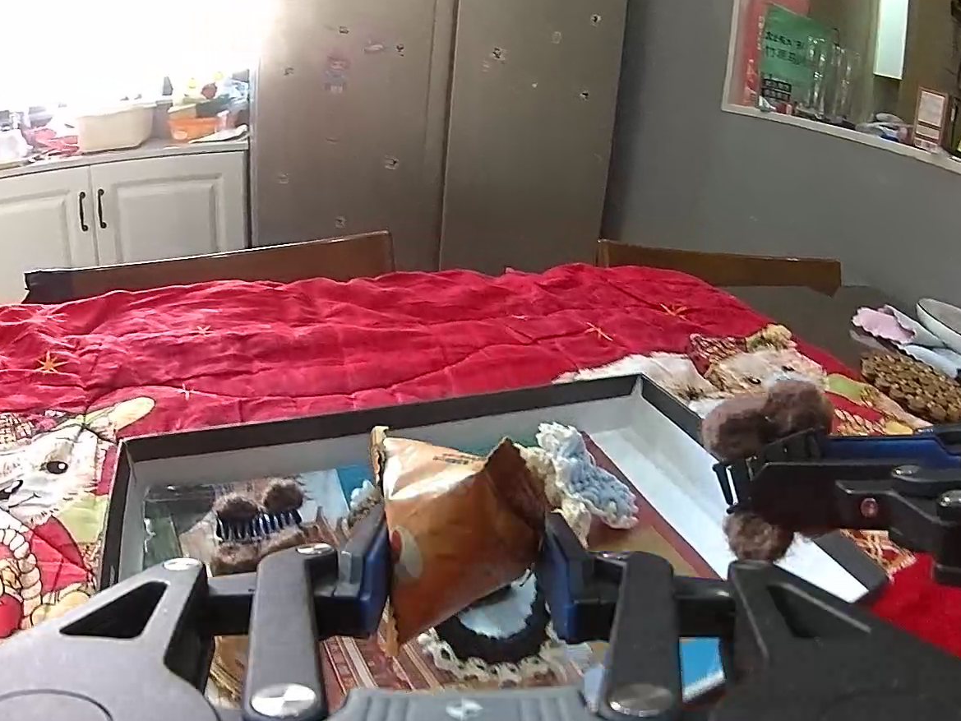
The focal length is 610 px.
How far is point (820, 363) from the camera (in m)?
0.509
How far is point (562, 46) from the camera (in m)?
1.341
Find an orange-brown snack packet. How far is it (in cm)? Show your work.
Pixel: (464, 519)
Opposite edges: (391, 539), (542, 527)
Apparent span = sqrt((542 - 391)^2 + (539 - 527)^2) = 151 px
Actual span: about 3.3 cm
Distance = focal length * actual span / apparent span = 610 * 3.3 / 151 = 13.3 cm
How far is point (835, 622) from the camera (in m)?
0.072
